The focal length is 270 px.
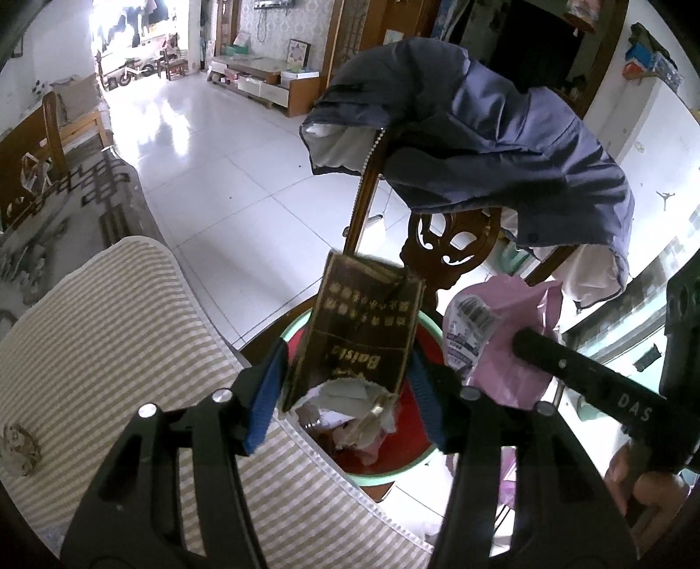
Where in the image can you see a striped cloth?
(110,350)

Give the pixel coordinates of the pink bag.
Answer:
(494, 350)

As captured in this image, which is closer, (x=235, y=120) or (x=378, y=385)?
(x=378, y=385)

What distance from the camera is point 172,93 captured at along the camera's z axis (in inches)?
93.59

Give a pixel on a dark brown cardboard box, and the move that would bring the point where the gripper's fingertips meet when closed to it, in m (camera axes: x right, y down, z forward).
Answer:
(358, 332), offset (0.005, -0.010, -0.019)

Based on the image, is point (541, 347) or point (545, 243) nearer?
point (541, 347)

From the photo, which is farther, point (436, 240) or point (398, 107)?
point (436, 240)

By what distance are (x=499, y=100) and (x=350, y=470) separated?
0.49 m

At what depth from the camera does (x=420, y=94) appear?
0.31 meters

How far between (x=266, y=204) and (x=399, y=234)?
0.74 meters

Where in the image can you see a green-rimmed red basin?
[393, 470]

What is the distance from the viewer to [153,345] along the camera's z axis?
198mm

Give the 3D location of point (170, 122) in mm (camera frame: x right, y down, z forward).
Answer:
(-1723, -1472, 1876)

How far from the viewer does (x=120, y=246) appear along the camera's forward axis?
24.7cm

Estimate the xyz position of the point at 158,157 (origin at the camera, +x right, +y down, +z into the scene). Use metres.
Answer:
(-1.444, -0.889, 1.527)

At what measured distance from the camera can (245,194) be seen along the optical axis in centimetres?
140.7

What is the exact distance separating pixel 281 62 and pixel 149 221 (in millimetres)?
2769

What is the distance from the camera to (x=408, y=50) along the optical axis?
0.29m

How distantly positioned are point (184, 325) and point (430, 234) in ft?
1.41

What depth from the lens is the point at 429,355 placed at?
353 mm

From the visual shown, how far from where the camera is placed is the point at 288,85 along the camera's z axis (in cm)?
184.9

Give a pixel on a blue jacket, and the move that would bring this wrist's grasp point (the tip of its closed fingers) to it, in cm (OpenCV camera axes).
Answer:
(481, 131), offset (17.3, -22.1, 15.1)
